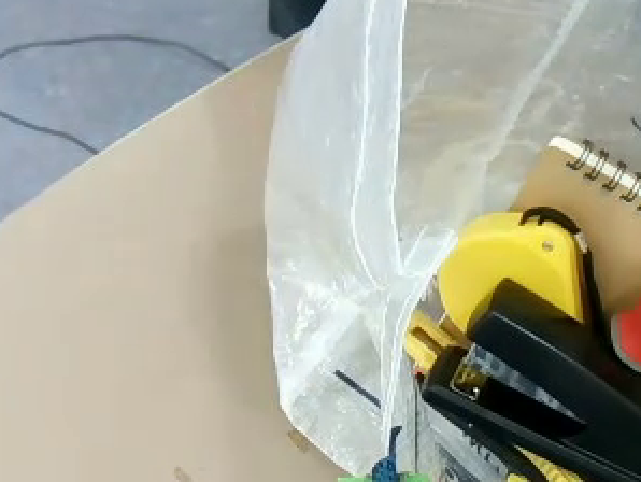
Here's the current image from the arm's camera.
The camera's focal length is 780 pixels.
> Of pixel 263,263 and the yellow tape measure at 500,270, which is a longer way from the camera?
Pixel 263,263, it's more distant.
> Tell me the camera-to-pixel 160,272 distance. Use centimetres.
Its depth is about 40.0cm.
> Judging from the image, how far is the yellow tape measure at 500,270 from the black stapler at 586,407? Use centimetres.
About 6.8cm, straight-line.
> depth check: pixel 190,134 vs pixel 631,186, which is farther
Pixel 190,134 is further.
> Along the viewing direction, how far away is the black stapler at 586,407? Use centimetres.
30.3cm.
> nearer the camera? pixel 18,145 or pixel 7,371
Pixel 7,371 is nearer the lens.
